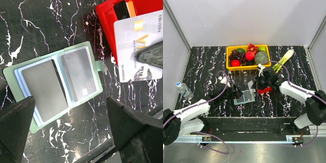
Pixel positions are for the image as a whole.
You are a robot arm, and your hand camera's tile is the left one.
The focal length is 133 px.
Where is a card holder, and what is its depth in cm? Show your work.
Pixel: (57, 59)
Edge pixels: (46, 54), (72, 108)
Apparent size = √((72 − 46)² + (108 − 54)²) = 60 px
Physical size ≈ 10.3 cm
Distance from the camera = focal length × physical size / apparent size = 133 × 10.3 / 60 = 22.8 cm
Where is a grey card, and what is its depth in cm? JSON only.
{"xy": [79, 73], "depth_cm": 23.6}
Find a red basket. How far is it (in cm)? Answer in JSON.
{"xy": [106, 20], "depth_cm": 23.9}
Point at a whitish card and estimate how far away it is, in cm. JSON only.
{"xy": [135, 40], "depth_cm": 16.0}
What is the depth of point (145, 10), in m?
0.333
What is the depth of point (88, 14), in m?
0.258
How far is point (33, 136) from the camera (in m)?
0.205
